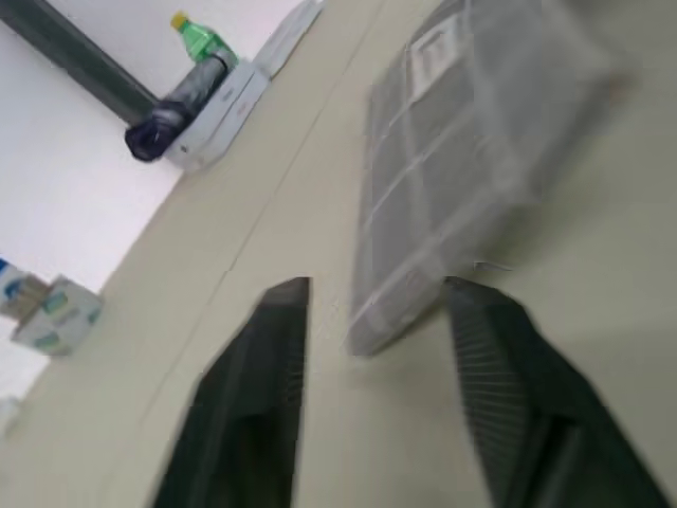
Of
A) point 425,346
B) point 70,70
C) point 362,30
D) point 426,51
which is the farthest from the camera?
point 70,70

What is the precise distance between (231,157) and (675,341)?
49.9 centimetres

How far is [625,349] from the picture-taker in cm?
9.4

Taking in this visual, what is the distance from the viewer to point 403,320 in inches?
5.25

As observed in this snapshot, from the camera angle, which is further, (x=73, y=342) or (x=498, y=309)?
(x=73, y=342)

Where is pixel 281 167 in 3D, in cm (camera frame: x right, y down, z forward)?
(-4.9, -7.7, 36.1)

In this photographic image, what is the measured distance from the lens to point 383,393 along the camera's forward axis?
128 millimetres

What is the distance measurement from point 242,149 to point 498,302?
45.5 centimetres

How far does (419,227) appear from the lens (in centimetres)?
12.8

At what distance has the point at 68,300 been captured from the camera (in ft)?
1.602

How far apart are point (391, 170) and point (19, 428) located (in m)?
0.508

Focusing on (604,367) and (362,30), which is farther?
(362,30)

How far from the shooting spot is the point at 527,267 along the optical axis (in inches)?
4.89

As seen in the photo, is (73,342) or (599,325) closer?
(599,325)

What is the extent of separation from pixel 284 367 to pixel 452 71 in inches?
5.38

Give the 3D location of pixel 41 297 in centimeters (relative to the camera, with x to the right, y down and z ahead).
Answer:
(-34.5, 4.8, 47.8)

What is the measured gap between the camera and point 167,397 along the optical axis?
25.2cm

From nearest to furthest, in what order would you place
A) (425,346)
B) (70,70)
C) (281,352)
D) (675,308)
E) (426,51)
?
(281,352), (675,308), (425,346), (426,51), (70,70)

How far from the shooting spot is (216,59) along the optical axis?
2.054 feet

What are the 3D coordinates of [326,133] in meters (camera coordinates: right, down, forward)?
(-0.010, -0.098, 0.333)

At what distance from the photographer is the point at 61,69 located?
0.848m

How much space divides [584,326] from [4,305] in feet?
1.852

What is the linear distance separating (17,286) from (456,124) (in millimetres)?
527
